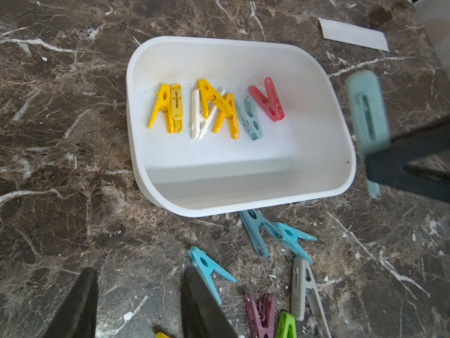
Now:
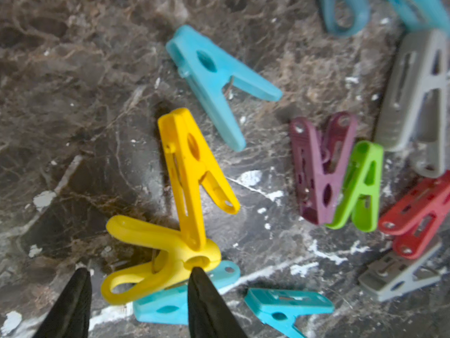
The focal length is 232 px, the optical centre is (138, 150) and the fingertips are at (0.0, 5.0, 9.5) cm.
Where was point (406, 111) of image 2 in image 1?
[299, 298]
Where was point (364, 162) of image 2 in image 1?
[285, 324]
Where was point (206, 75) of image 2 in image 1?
[204, 267]
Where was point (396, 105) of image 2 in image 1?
[296, 295]
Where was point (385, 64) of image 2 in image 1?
[288, 270]
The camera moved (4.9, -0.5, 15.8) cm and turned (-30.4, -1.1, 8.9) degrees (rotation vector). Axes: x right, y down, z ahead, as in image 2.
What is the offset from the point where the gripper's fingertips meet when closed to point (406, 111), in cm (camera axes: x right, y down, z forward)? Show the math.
In image 1: (299, 298)
Lens distortion: small
Without the rotation = (299, 298) rotated by (30.4, 1.1, -8.9) degrees = (293, 138)
Parallax in x = 293 - 406 = -113 px
Pixels from centre = 293 - 138 = 155 px
Depth = (focal length × move right - pixels from centre × move ahead) / parallax = (232 × 4.9 - 155 × 15.8) / (-113) = (1136.8 - 2449) / (-113) = -1312.2 / (-113) = 11.6 cm
Right of the camera ≈ 13.5 cm
Down from the camera ≈ -1.8 cm
Offset = (right, down, depth) - fingertips = (13.5, -1.8, 11.6) - (0.0, 5.0, 9.5) = (13.5, -6.8, 2.1) cm
Is that point where the fingertips would close? no
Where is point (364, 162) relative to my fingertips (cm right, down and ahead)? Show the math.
In image 1: (285, 324)
Lens distortion: small
Without the rotation = (285, 324) rotated by (30.4, 1.1, -8.9) degrees = (277, 158)
Parallax in x = 277 - 364 = -87 px
Pixels from centre = 277 - 138 = 139 px
Depth = (focal length × move right - pixels from centre × move ahead) / parallax = (232 × 4.9 - 139 × 15.8) / (-87) = (1136.8 - 2196.2) / (-87) = -1059.4 / (-87) = 12.2 cm
Right of the camera = (x - centre x) × depth / focal length = (364 - 138) × 12.2 / 232 = 11.9 cm
Down from the camera = (y - centre y) × depth / focal length = (162 - 150) × 12.2 / 232 = 0.6 cm
Offset = (right, down, depth) - fingertips = (11.9, 0.6, 12.2) - (0.0, 5.0, 9.5) = (11.9, -4.4, 2.7) cm
Is that point where the fingertips would close? no
